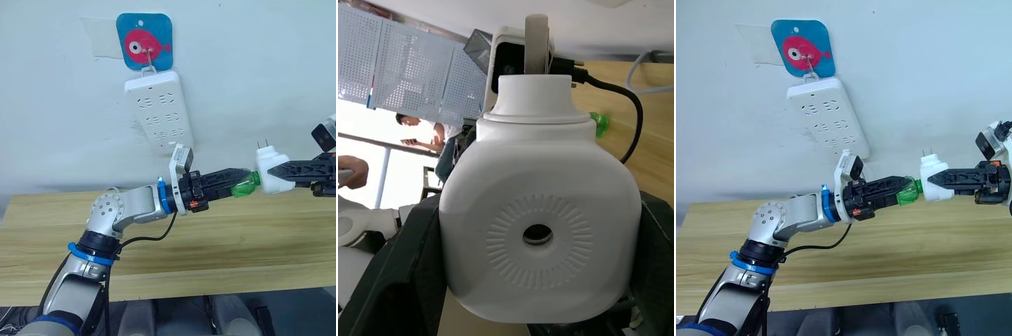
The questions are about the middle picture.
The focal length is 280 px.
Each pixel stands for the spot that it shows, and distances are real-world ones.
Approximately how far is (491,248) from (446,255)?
0.043ft

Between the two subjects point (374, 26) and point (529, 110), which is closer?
point (529, 110)

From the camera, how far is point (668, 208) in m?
0.074

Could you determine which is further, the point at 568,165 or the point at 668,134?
the point at 668,134

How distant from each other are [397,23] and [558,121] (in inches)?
54.99

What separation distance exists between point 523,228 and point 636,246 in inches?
1.35

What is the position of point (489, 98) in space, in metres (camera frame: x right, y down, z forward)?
(-0.014, -0.058, 0.229)

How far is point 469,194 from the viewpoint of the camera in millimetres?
72

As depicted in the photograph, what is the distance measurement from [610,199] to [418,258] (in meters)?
0.049

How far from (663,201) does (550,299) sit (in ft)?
0.144

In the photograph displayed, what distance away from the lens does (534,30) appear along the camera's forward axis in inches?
3.34

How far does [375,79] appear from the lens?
4.213ft

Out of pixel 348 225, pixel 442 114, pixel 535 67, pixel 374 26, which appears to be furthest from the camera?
pixel 442 114

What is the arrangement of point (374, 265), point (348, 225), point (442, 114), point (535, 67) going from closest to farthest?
point (374, 265), point (535, 67), point (348, 225), point (442, 114)

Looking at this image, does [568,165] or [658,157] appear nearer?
[568,165]

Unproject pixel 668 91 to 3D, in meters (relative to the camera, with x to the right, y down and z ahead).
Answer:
(0.225, -0.106, 0.374)

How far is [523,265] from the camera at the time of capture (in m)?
0.079

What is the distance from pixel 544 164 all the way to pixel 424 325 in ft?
0.157

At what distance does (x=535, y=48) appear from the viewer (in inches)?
3.41

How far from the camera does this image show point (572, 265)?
7.9cm

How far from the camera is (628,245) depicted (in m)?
0.076

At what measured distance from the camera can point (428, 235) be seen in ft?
0.227

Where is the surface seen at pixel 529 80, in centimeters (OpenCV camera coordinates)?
(0.7, -2.4, 7.5)
